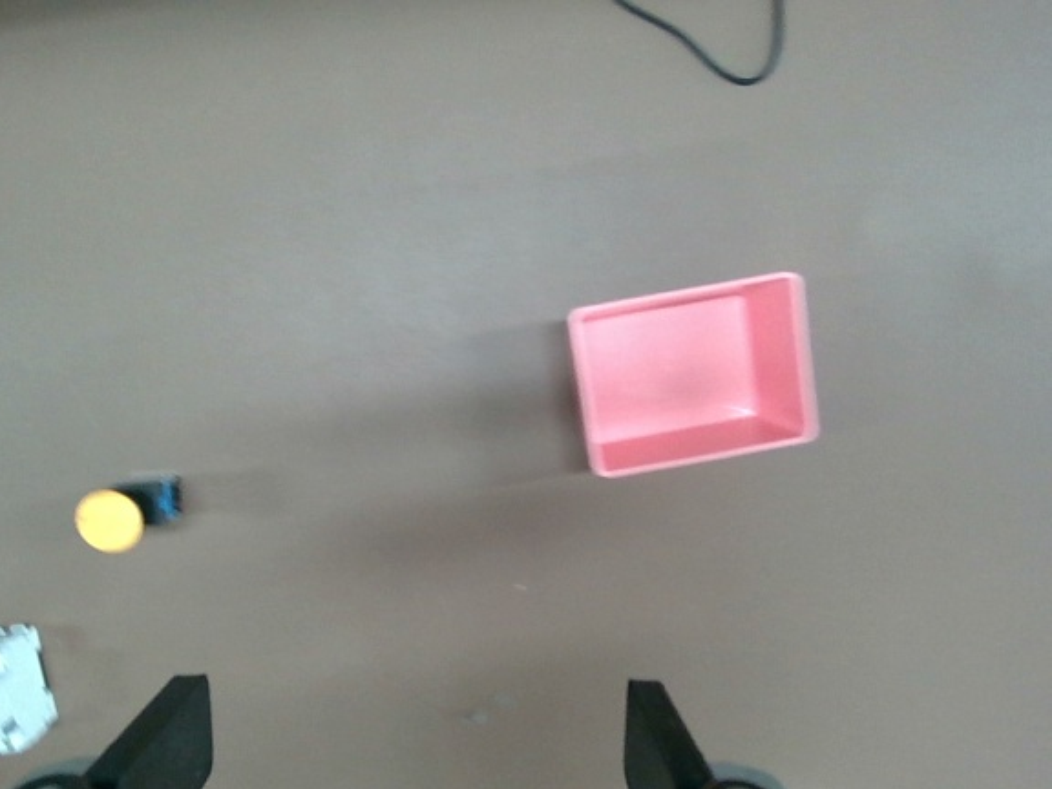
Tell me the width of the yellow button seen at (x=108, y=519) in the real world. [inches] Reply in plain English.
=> The yellow button seen at (x=108, y=519) is approximately 1.6 in in width.
